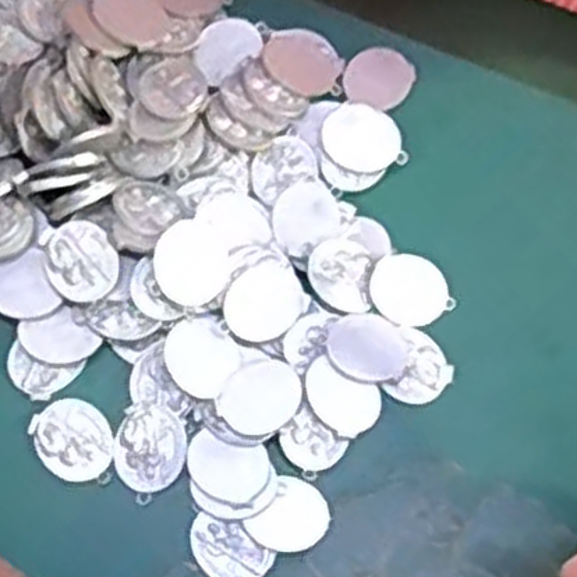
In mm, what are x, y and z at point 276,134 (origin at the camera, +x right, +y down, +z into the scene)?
(-4, -49, 329)

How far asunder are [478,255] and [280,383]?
78mm

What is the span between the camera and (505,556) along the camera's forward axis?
0.984 ft

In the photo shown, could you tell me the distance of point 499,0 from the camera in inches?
13.72

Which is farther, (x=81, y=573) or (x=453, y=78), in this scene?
(x=453, y=78)

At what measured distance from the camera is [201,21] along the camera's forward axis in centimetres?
34.1

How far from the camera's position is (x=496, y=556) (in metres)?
0.300

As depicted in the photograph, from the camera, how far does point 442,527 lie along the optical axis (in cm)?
30.3

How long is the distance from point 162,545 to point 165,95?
5.47 inches

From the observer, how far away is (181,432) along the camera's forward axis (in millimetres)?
304

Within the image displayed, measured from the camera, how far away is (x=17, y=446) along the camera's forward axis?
0.994ft

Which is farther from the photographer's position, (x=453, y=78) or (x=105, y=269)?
(x=453, y=78)

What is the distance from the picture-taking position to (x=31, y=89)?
1.022ft

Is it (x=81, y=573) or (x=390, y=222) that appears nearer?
(x=81, y=573)

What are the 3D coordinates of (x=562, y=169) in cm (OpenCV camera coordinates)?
(9.0, -3.9, 33.7)

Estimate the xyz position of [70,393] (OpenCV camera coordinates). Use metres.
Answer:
(-0.066, 0.032, 0.308)

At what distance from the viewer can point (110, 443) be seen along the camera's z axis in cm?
30.5

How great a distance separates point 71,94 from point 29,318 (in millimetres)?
70

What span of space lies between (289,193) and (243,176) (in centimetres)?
1.6

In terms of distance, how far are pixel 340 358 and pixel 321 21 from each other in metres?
0.118
